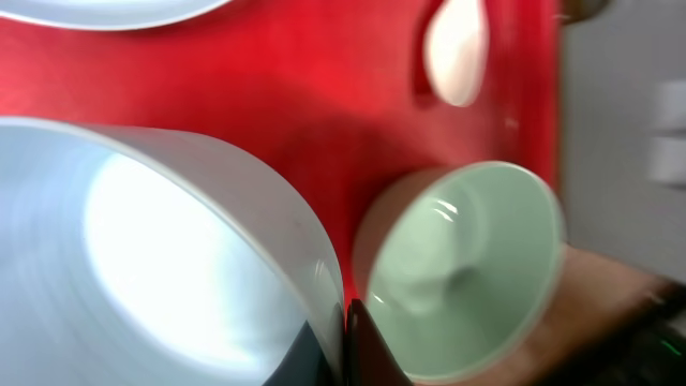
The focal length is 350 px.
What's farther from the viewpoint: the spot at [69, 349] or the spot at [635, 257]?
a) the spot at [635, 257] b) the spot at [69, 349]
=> a
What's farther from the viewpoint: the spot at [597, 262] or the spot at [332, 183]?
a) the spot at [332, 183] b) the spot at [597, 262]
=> b
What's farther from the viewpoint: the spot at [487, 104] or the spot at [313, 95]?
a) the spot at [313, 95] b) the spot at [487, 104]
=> b
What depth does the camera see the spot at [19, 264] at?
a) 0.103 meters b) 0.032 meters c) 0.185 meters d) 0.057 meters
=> a
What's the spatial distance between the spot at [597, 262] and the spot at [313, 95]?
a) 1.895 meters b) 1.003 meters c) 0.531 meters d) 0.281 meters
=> d
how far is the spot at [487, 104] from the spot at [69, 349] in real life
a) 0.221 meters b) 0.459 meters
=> a
